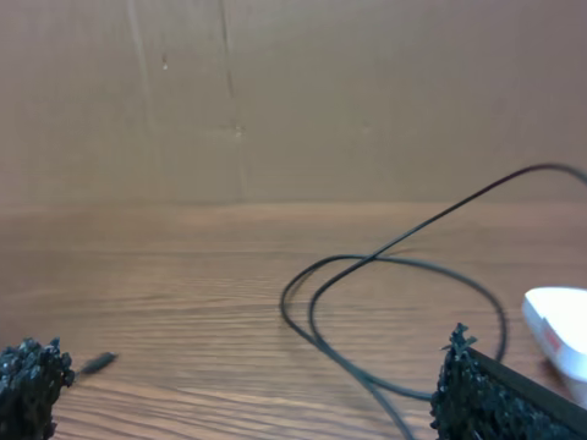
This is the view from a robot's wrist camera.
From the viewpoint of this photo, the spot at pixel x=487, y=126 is 0.569 meters away.
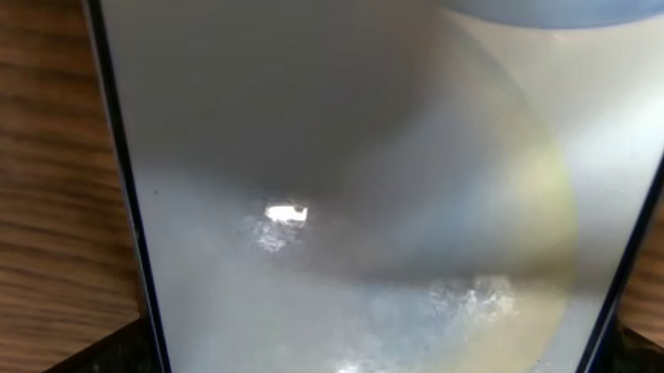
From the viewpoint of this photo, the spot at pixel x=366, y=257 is 0.079 meters away.
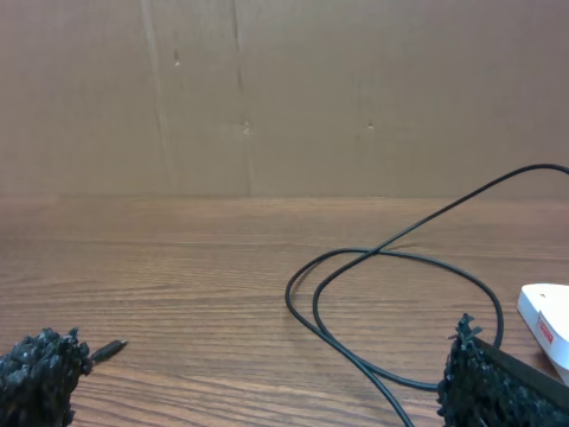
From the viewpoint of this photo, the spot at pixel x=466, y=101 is 0.550 meters away.
